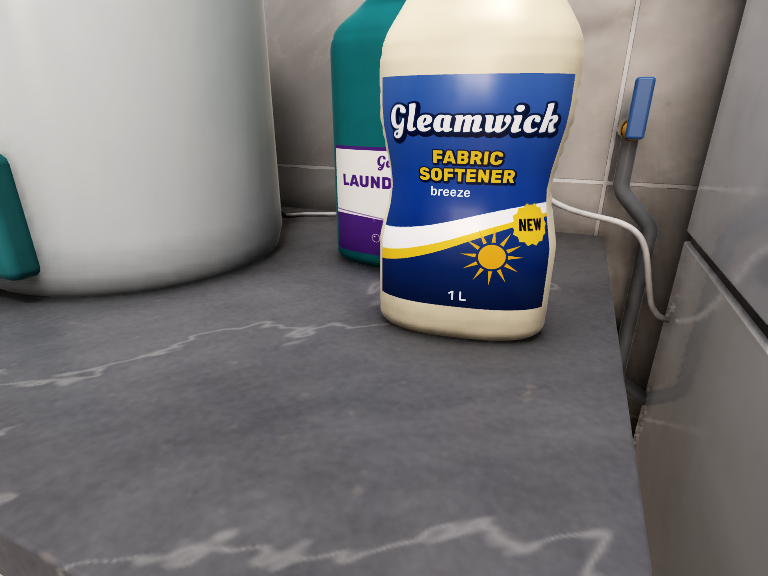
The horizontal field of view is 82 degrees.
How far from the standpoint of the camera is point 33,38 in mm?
279

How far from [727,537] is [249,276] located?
0.386m

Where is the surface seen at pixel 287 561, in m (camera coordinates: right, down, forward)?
(-0.031, 0.089, 0.145)

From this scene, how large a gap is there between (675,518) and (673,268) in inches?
10.64

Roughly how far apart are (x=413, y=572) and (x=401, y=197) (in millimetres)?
193

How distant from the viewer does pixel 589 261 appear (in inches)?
17.12

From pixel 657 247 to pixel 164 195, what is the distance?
50.8 centimetres

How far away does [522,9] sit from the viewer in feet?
0.711

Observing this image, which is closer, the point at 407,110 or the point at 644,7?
the point at 407,110

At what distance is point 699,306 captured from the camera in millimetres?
392

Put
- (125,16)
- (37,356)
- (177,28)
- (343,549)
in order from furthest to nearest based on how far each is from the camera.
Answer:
(177,28)
(125,16)
(37,356)
(343,549)

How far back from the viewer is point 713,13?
0.422m

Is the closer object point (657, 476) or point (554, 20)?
point (554, 20)

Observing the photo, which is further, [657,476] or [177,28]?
[657,476]

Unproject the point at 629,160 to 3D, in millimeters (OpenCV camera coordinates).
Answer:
(247, -129, 449)

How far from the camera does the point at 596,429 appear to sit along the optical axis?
0.672 ft

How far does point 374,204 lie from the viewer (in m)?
0.390

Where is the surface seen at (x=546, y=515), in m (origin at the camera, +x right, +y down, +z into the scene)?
(0.059, 0.082, 0.161)

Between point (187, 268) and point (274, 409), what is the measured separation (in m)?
0.198

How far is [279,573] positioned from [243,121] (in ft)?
1.121

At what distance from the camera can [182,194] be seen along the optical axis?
0.346m

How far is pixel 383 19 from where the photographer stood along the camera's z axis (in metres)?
0.339

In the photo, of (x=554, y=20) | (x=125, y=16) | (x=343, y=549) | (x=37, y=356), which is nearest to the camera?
(x=343, y=549)
